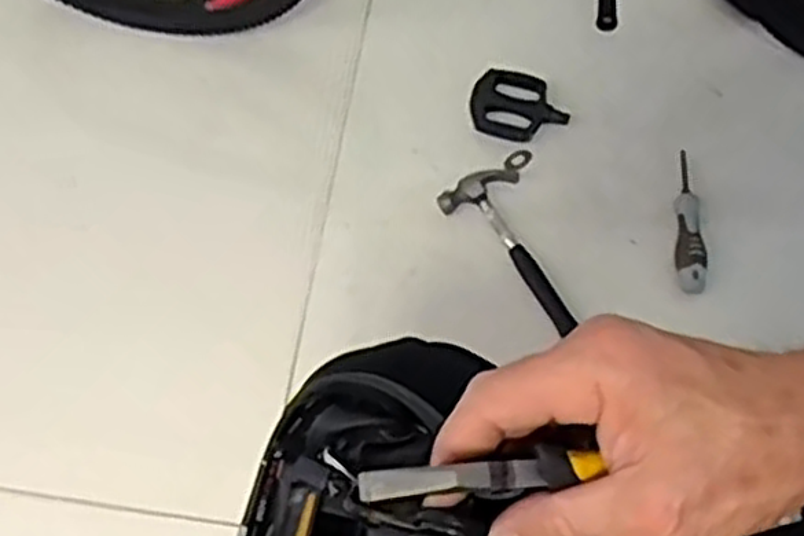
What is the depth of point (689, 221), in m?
1.028
